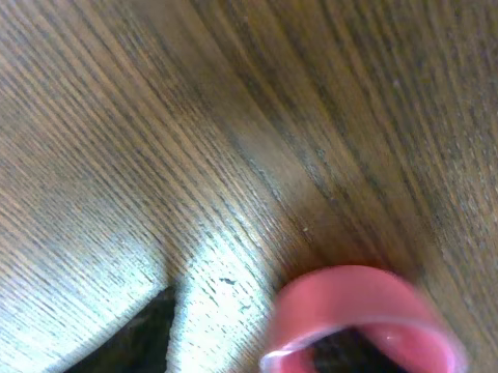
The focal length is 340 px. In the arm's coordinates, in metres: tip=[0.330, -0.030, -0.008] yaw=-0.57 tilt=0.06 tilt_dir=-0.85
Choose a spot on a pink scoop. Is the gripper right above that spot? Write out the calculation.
Pink scoop: at (348, 295)
Where the gripper would land: (244, 296)
Offset right in the picture: about 0.025 m
Offset up in the picture: about 0.011 m
Picture right, in the arm's axes = (cos(yaw), sin(yaw)) = (cos(-0.57), sin(-0.57)) = (0.842, -0.540)
Picture up, in the arm's axes = (-sin(yaw), cos(yaw)) = (0.540, 0.842)
Move = offset right * picture right + offset up * picture up = 0.025 * (0.842, -0.540) + 0.011 * (0.540, 0.842) = (0.027, -0.004) m
Goal = tip + move = (0.330, -0.030) + (0.027, -0.004) = (0.357, -0.034) m
Distance to move = sqrt(0.027^2 + (-0.004)^2) = 0.027 m
Lined up (within 0.02 m)? 0.027 >= 0.02, so no
